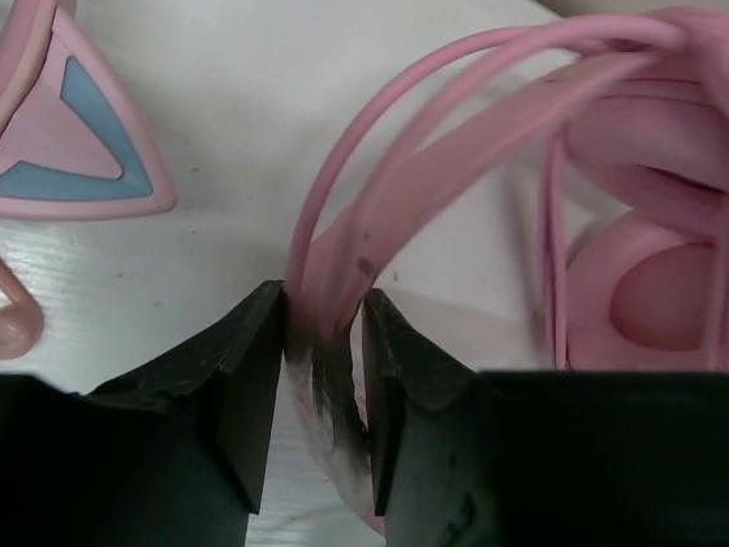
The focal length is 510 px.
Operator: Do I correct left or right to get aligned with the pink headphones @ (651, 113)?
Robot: Right.
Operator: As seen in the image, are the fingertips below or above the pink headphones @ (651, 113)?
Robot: Below.
